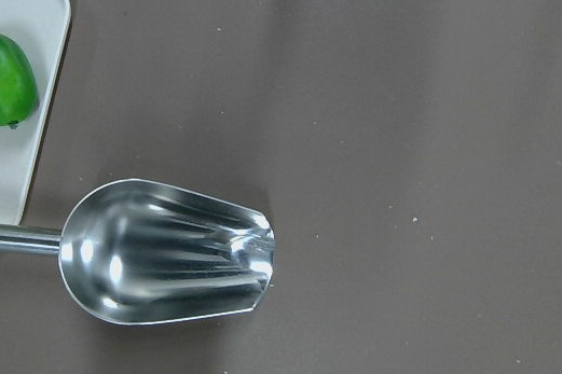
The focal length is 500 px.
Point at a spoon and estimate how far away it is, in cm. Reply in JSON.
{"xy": [152, 252], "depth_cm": 34.6}
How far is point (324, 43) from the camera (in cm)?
37.6
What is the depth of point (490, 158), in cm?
36.1
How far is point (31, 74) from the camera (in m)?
0.370
